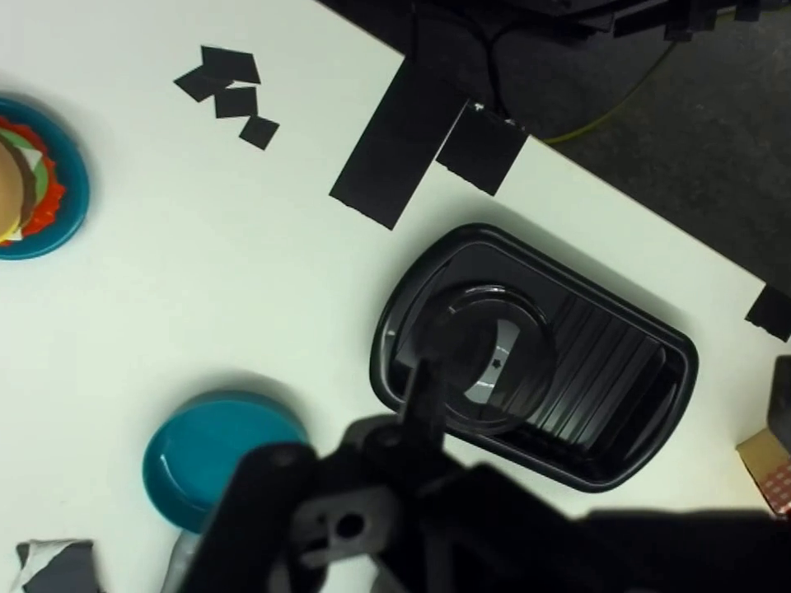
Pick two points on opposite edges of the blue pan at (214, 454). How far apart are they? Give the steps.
Actual size ≈ 11.5 cm
Edge pixels: (152, 503), (272, 399)
Apparent size = √((272 − 152)² + (503 − 399)²) = 159 px
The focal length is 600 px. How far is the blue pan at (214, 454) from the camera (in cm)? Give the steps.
Distance from the camera = focal length × actual size ÷ apparent size = 600 × 11.5 ÷ 159 = 43.4 cm
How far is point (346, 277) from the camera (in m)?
0.440
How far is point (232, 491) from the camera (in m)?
0.100
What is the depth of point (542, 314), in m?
0.456
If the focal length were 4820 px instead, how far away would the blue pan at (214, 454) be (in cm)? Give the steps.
Distance from the camera = focal length × actual size ÷ apparent size = 4820 × 11.5 ÷ 159 = 348.6 cm
